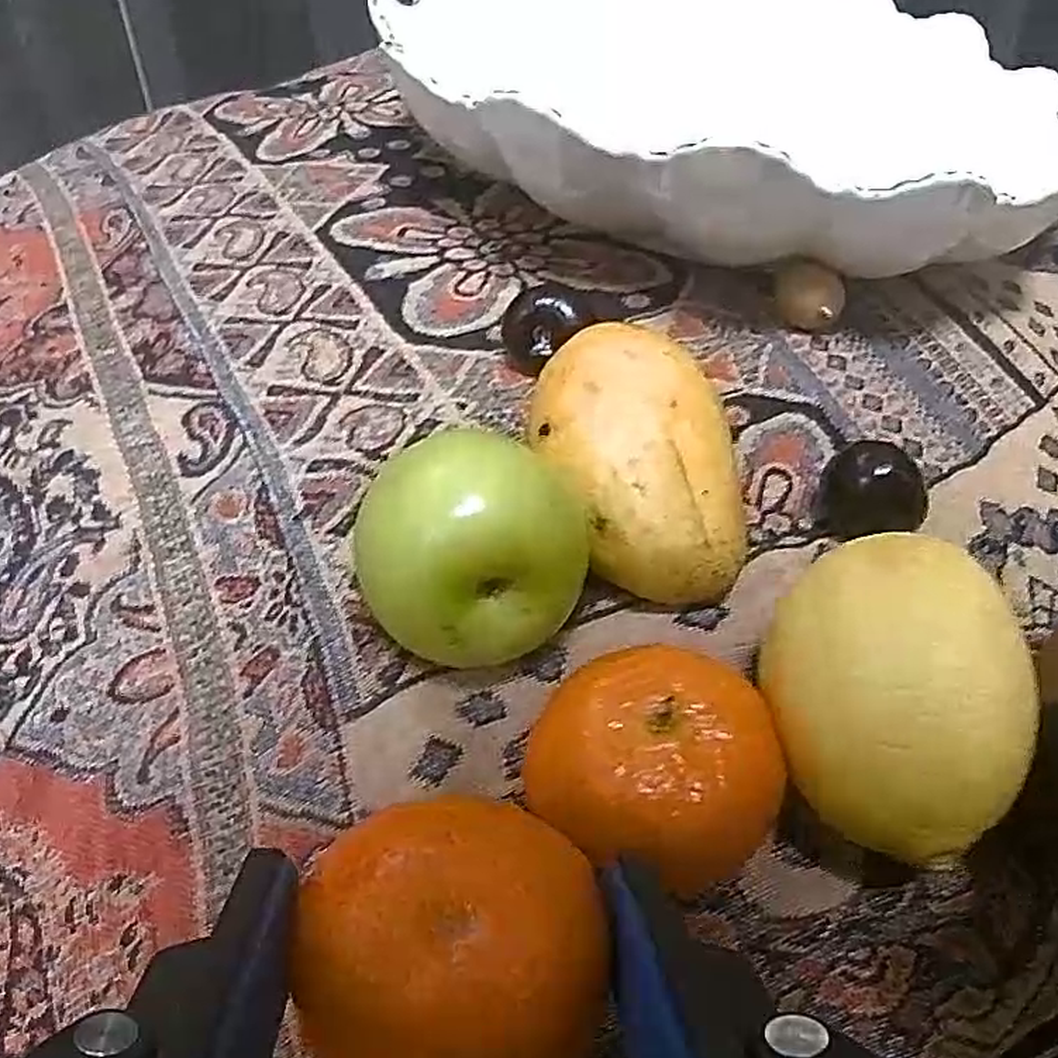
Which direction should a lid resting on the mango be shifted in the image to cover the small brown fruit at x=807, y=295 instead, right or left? right
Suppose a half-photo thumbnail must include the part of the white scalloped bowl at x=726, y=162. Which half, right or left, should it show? right
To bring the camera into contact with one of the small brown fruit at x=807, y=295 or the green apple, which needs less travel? the green apple
